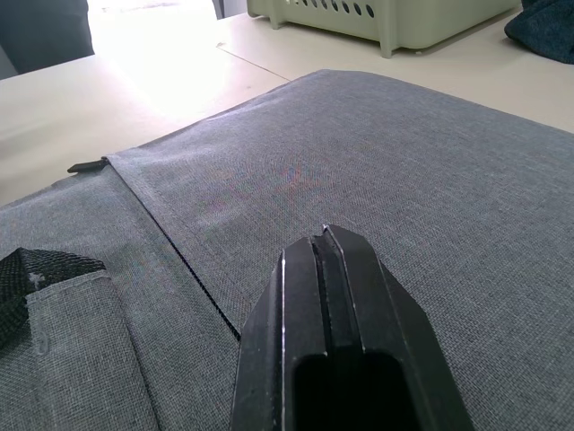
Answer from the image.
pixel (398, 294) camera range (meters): 0.069
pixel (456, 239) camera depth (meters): 0.121
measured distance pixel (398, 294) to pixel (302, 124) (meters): 0.149
